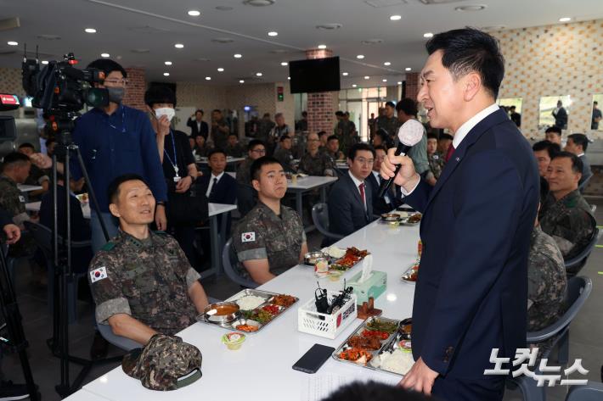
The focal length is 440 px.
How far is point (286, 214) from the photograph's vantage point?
9.84 feet

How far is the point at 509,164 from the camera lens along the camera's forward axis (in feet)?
3.53

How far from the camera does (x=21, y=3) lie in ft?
18.9

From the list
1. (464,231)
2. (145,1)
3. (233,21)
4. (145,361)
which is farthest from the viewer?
(233,21)

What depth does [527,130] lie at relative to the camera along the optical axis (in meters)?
8.40

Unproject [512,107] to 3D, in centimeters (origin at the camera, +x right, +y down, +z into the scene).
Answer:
(405, -179, 838)

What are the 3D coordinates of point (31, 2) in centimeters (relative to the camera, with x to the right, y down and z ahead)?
(-351, -259, 567)

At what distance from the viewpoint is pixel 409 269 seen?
246 cm

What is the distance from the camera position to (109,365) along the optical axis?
2885 mm

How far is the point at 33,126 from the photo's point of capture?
12438 mm

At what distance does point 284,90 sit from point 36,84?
18.2 meters

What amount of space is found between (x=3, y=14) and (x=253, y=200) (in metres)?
4.61

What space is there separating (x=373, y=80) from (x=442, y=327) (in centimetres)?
1877

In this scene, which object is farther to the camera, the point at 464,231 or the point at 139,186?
the point at 139,186

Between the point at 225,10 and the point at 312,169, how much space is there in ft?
9.36

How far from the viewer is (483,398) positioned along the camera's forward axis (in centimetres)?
126

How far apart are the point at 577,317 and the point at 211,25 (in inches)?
261

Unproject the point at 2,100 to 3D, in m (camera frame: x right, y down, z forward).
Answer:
(-1.42, -0.48, 2.07)

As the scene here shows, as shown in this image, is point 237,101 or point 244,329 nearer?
point 244,329

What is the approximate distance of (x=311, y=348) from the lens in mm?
1589

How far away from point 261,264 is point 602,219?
21.1 feet

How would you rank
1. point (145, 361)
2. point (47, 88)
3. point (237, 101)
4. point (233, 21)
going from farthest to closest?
point (237, 101) → point (233, 21) → point (47, 88) → point (145, 361)

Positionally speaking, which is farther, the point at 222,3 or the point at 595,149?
the point at 595,149
